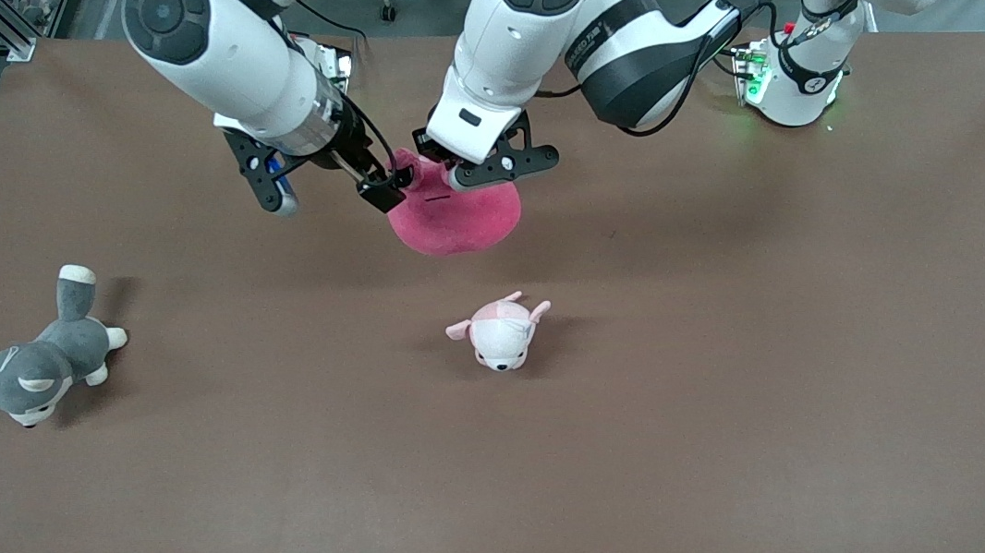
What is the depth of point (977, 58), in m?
1.34
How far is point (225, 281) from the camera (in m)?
1.18
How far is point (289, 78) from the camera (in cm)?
52.4
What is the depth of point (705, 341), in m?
1.11
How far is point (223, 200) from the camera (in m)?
1.24
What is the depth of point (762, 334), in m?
1.11
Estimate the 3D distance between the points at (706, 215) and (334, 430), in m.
0.81
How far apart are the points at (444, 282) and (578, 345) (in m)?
0.28
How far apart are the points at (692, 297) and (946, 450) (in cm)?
49.8
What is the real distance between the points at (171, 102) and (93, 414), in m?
0.69
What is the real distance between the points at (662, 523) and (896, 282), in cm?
64.3
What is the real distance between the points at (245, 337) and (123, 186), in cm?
45.6
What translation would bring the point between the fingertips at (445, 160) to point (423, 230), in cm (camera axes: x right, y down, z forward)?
-4.3, 8.3, 7.1
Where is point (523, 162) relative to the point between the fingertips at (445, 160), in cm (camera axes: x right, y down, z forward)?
10.6, 4.3, -16.0
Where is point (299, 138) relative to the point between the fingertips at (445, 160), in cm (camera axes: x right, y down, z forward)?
-10.3, 3.7, -22.8
